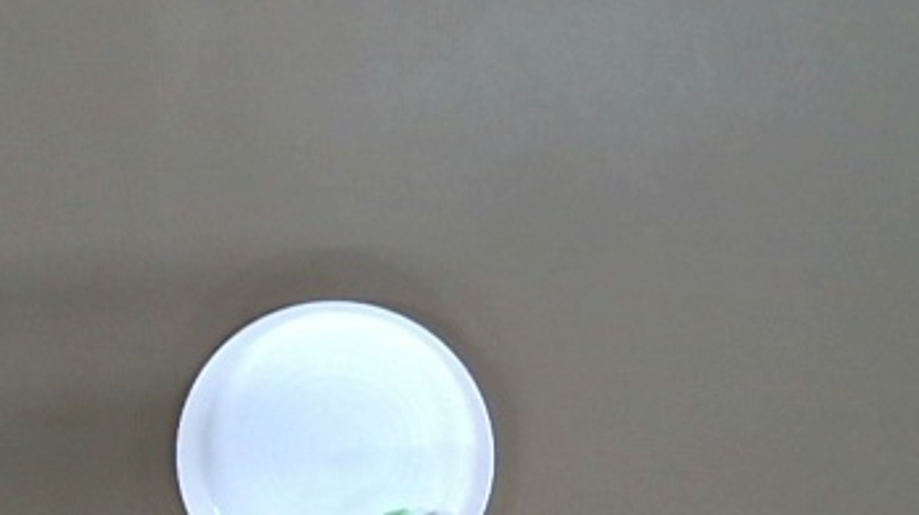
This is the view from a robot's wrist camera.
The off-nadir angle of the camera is 8 deg.
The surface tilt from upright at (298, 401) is 88 deg.
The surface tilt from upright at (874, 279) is 90 deg.
